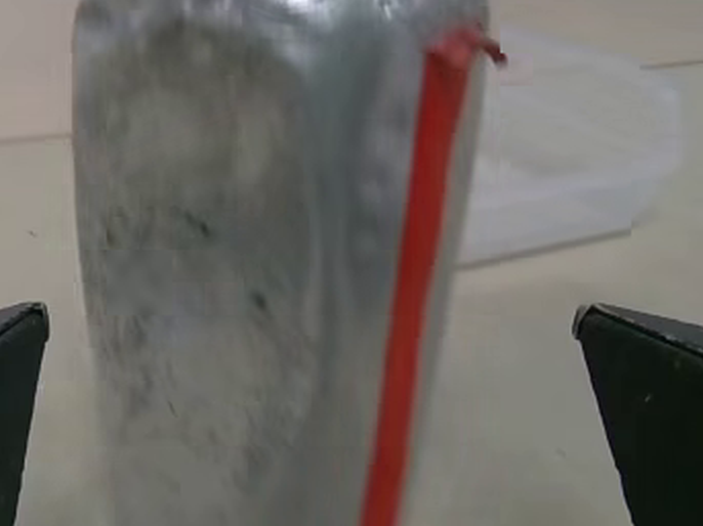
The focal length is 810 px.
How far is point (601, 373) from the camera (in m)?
0.097
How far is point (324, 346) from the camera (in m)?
0.100
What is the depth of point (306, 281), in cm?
9.5
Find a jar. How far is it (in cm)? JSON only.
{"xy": [271, 191], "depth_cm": 8.9}
